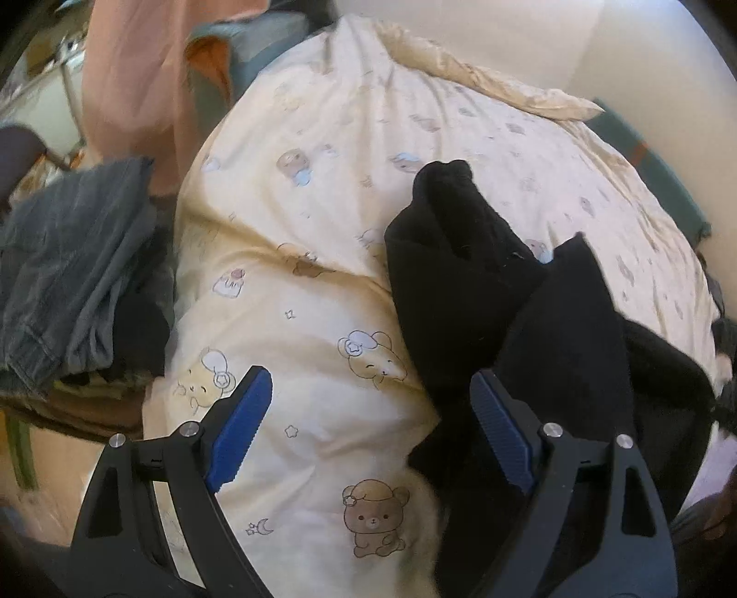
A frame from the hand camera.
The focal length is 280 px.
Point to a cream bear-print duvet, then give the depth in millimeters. x=322, y=275, 264 mm
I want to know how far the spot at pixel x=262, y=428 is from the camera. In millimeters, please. 188
